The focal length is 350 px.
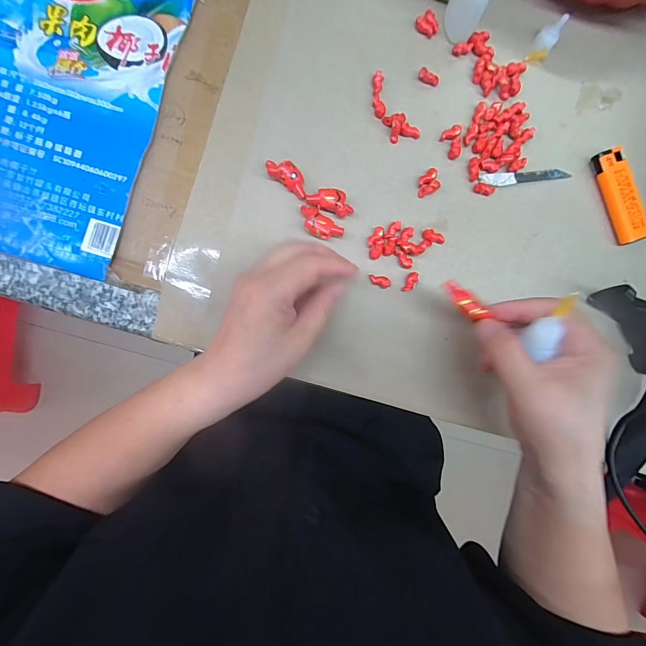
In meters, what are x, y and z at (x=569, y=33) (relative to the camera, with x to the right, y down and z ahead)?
(0.218, -0.256, 0.310)

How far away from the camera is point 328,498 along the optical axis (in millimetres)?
244

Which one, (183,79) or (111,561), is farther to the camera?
(183,79)

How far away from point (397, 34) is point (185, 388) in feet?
1.09

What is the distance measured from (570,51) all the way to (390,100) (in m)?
0.17

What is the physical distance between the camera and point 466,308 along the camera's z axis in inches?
9.48

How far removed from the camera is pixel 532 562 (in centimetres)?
26.9

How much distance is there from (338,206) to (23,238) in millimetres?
242

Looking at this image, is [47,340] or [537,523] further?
[47,340]

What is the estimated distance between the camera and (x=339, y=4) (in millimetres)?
295

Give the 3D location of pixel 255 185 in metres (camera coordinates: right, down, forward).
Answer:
(-0.055, -0.111, 0.284)

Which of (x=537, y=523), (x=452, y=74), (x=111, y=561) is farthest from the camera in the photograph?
(x=452, y=74)

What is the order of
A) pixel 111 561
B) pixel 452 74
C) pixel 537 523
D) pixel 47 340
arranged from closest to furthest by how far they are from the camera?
pixel 111 561
pixel 537 523
pixel 452 74
pixel 47 340

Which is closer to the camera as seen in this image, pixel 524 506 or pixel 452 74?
pixel 524 506

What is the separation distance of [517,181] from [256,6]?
10.38 inches

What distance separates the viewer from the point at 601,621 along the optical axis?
250mm

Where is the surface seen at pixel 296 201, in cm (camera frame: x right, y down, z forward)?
(-2.2, -9.8, 28.3)

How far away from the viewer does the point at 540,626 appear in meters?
0.24

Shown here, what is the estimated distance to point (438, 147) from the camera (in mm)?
299

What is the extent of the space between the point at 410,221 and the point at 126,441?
267 mm

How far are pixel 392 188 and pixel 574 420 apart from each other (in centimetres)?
21.3

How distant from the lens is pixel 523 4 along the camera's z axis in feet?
1.02

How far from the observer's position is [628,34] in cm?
31.6
